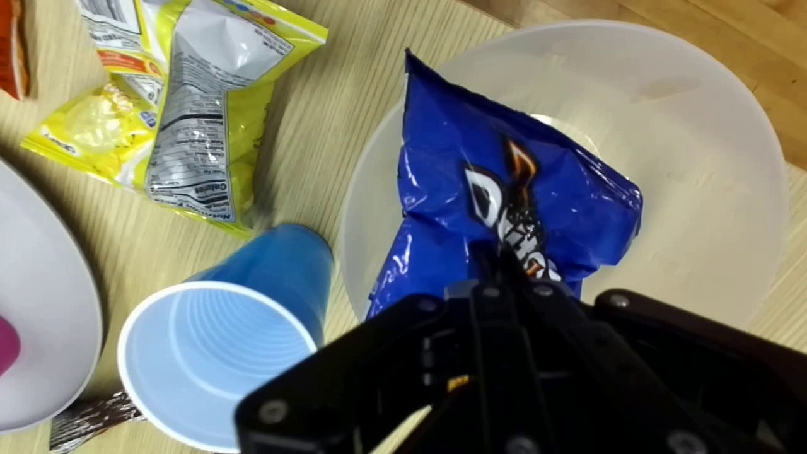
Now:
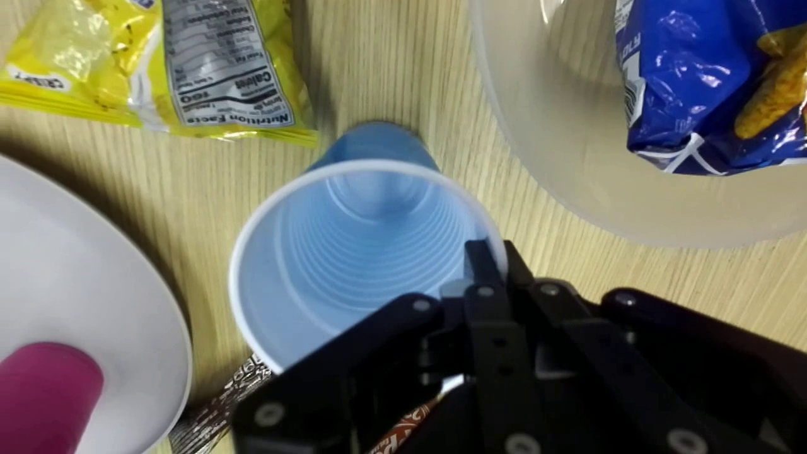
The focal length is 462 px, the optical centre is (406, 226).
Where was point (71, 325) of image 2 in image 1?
[10, 303]
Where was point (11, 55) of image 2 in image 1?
[47, 120]
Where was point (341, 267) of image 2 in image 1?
[227, 338]
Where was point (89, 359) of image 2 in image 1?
[12, 329]
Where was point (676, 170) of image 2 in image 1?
hidden
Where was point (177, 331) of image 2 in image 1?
[93, 337]
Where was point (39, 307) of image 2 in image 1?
out of view
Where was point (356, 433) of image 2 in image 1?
on the gripper
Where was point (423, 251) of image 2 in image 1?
[296, 344]
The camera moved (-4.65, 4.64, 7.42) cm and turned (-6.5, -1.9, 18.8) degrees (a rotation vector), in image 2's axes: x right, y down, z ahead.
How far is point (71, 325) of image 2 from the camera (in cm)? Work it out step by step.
Match in image 1: (10, 303)
Lens distortion: small
With the camera's turn undone = (10, 303) rotated by (6.5, 1.9, -18.8) degrees = (80, 364)
Shift in y = 364 - 325 = 39 px
Pixels from centre = 364 - 226 = 138 px
Depth = (focal length * move down - pixels from centre * move ahead) / shift = (462 * 4.64 - 138 * 7.42) / 39 = (2143.68 - 1023.96) / 39 = 1119.72 / 39 = 28.7 cm
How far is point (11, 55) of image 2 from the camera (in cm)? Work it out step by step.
Match in image 1: (47, 120)
Lens distortion: small
With the camera's turn undone = (47, 120) rotated by (6.5, 1.9, -18.8) degrees = (42, 188)
Shift in y = 188 - 55 = 133 px
Pixels from centre = 188 - 226 = -38 px
Depth = (focal length * move down - pixels from centre * move ahead) / shift = (462 * 4.64 - (-38) * 7.42) / 133 = (2143.68 - (-281.96)) / 133 = 2425.64 / 133 = 18.2 cm
